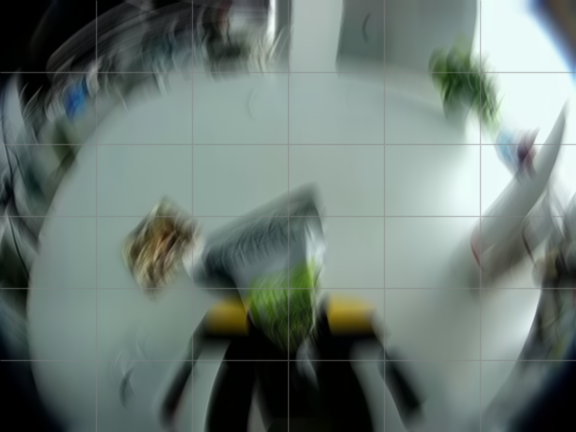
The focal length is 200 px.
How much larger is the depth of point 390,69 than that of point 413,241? 181.9 cm.
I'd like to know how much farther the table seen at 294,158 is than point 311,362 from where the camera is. 14.2 cm.
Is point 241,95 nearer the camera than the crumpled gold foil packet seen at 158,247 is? No.
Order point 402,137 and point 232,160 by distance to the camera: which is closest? Point 232,160.
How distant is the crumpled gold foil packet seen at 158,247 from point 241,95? 37.8 cm.
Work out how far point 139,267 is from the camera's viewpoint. 12.9 cm.
